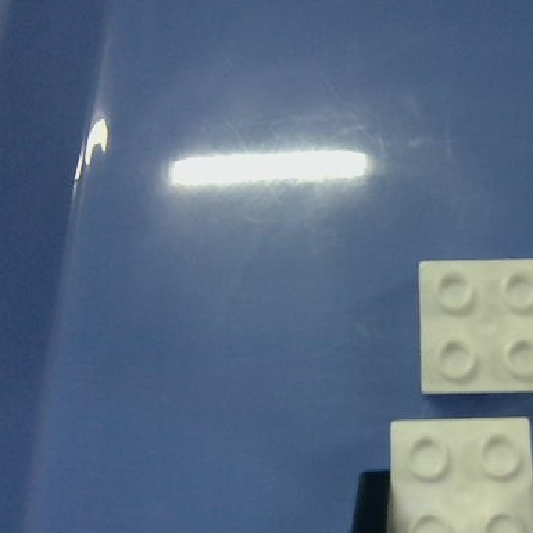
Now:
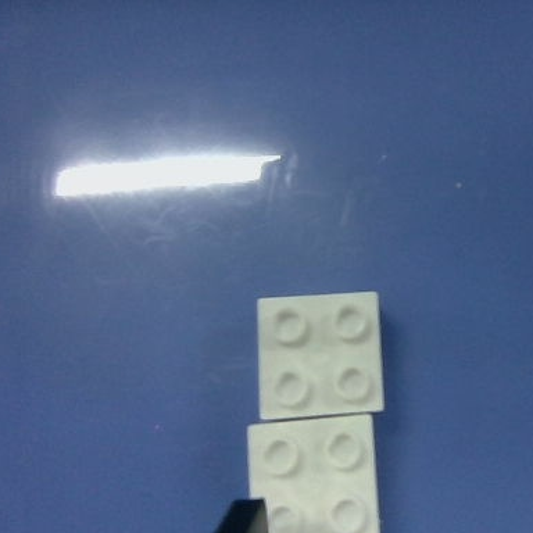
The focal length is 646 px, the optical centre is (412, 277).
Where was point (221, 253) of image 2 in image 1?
[370, 216]
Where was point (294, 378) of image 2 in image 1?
[460, 348]
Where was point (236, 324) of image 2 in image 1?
[385, 292]
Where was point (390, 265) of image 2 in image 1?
out of view
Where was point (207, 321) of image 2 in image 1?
[355, 288]
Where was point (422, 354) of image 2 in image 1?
out of view
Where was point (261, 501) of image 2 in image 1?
on the gripper
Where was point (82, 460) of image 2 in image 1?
[223, 429]
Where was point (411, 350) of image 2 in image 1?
out of view
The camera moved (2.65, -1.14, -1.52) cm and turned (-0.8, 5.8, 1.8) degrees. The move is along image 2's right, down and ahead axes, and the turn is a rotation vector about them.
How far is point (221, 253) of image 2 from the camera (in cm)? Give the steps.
Same point in image 1: (370, 216)
Lens distortion: small
With the camera's turn undone = (370, 216) rotated by (0.8, -5.8, -1.8) degrees = (301, 208)
Disparity in x = 301 - 221 = 80 px
Pixels from centre = 301 - 412 = -111 px
Depth = (focal length * move right - pixels from centre * move ahead) / disparity = (646 * 2.65 - (-111) * (-1.52)) / 80 = (1711.9 - 168.72) / 80 = 1543.18 / 80 = 19.3 cm
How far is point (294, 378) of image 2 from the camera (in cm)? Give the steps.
Same point in image 1: (460, 348)
Lens distortion: small
With the camera's turn undone = (460, 348) rotated by (0.8, -5.8, -1.8) degrees = (397, 338)
Disparity in x = 397 - 294 = 103 px
Pixels from centre = 397 - 412 = -15 px
Depth = (focal length * move right - pixels from centre * move ahead) / disparity = (646 * 2.65 - (-15) * (-1.52)) / 103 = (1711.9 - 22.8) / 103 = 1689.1 / 103 = 16.4 cm
